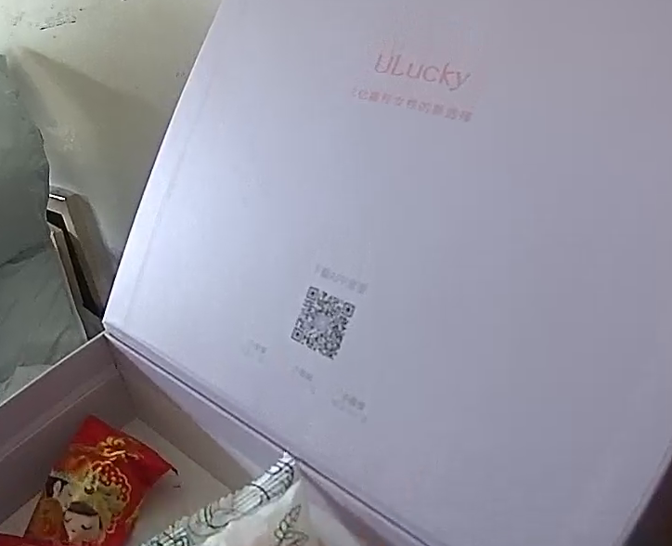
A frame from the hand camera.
<question>Could you tell me how far apart pixel 529,429 and pixel 365,60 really are? Reply in plain English.</question>
<answer>Just about 0.132 m.</answer>
<question>Depth estimate for pixel 516,214, please. Reply in plain English.</question>
<answer>Roughly 0.157 m from the viewpoint.</answer>
<question>Please tell me whether pixel 585,51 or pixel 21,489 is farther from the camera. Reply in plain English.</question>
<answer>The farther one is pixel 21,489.</answer>
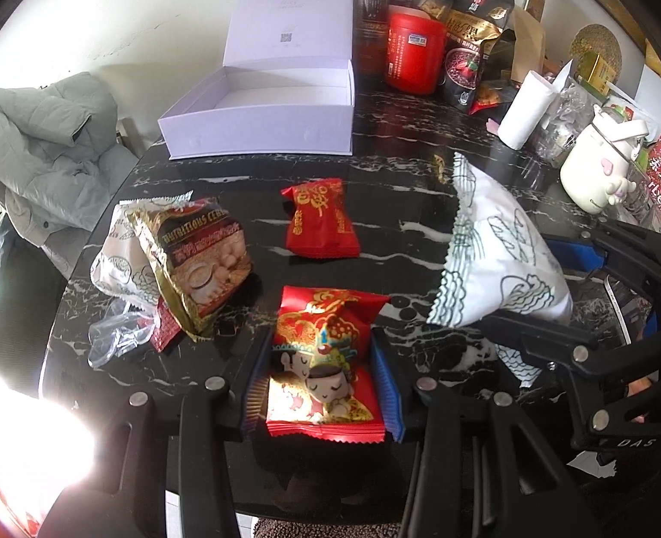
<question>Could you tell me how far apart pixel 529,194 and pixel 371,154 really are? Reply in plain English.</question>
<answer>Just about 0.212 m.</answer>
<question>Depth estimate for pixel 400,195, please. Reply in plain English.</question>
<answer>Roughly 0.236 m from the viewpoint.</answer>
<question>Please tell me whether pixel 542,219 or pixel 310,465 is farther from the camera. Reply in plain English.</question>
<answer>The farther one is pixel 542,219.</answer>
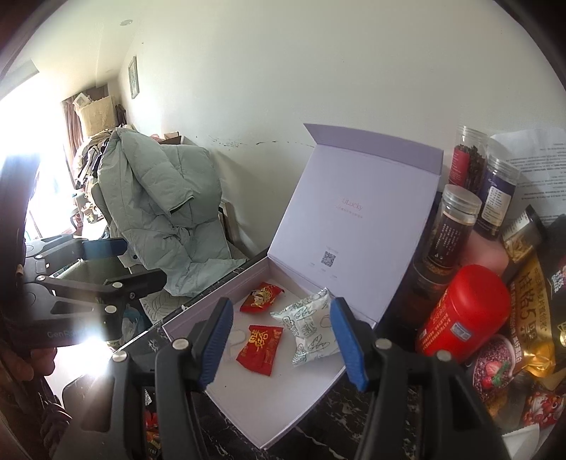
<question>Could you tell me how far apart pixel 249,98 and pixel 271,202 really are? Reply in plain English.</question>
<answer>Just about 0.349 m.</answer>
<question>Depth estimate for pixel 271,202, please. Reply in plain English.</question>
<answer>Roughly 0.713 m from the viewpoint.</answer>
<question>Please tell me whether pixel 373,80 or pixel 218,424 is farther from the camera. Reply in plain English.</question>
<answer>The farther one is pixel 373,80.</answer>
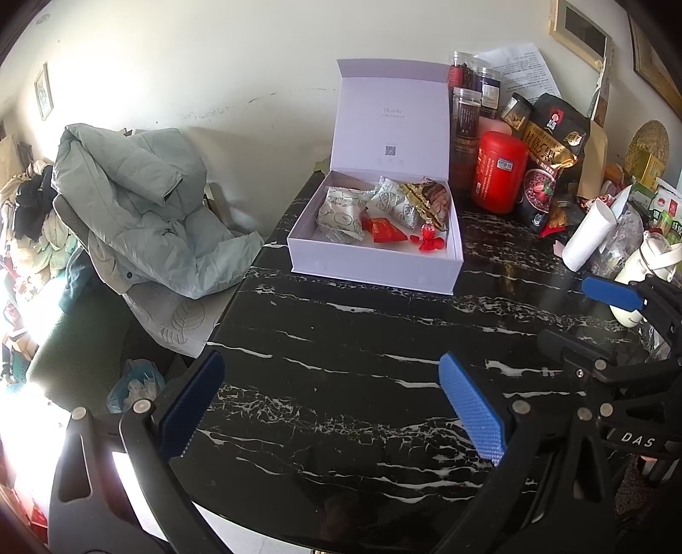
<question>Could you tell me how far apart pixel 303,419 and pixel 237,69 really are? Reply in plain English.</question>
<answer>Just about 0.827 m.</answer>
<question>Depth estimate for pixel 541,298, please. Reply in plain English.</question>
<answer>Roughly 0.300 m from the viewpoint.</answer>
<question>Please tell me whether pixel 303,419 or pixel 150,239 is farther from the camera. Reply in plain English.</question>
<answer>The farther one is pixel 150,239.</answer>
